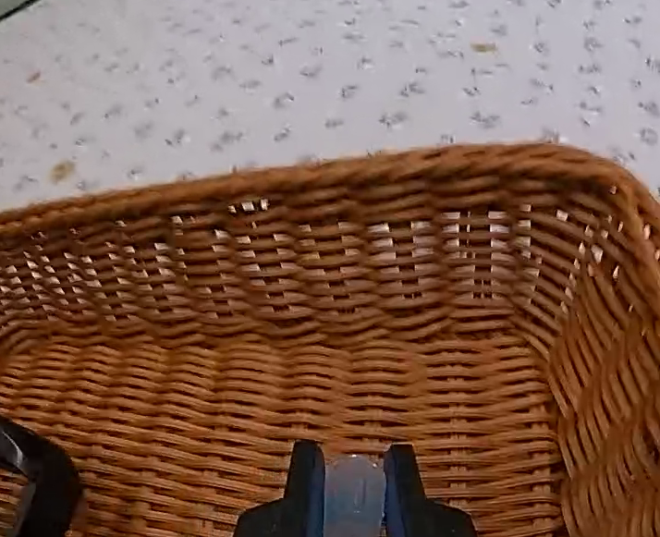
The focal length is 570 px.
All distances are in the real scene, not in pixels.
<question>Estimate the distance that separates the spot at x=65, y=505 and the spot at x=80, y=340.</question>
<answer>11.1 centimeters</answer>
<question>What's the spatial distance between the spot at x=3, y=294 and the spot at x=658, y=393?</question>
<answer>24.5 centimeters</answer>
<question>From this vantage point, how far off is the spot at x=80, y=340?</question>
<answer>22.3 centimeters</answer>
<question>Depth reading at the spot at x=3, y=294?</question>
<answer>21.9 centimeters</answer>
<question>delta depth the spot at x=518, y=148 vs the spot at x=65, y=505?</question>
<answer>4.1 centimeters</answer>
